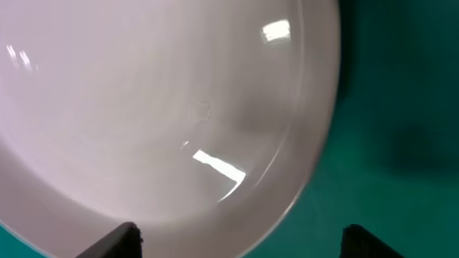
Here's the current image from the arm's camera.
How far left or right should I steer the arm to line up with the white plate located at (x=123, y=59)?
[A] left: 46 millimeters
[B] right: 46 millimeters
Answer:
A
Along the approach direction, how far must the gripper still advance to reach the white plate?
[A] 109 millimeters
[B] 59 millimeters
Answer:
B
In the camera on the hand, the white plate is how much up or down from the gripper center line?
[A] down: 35 millimeters
[B] up: 35 millimeters
Answer:
B
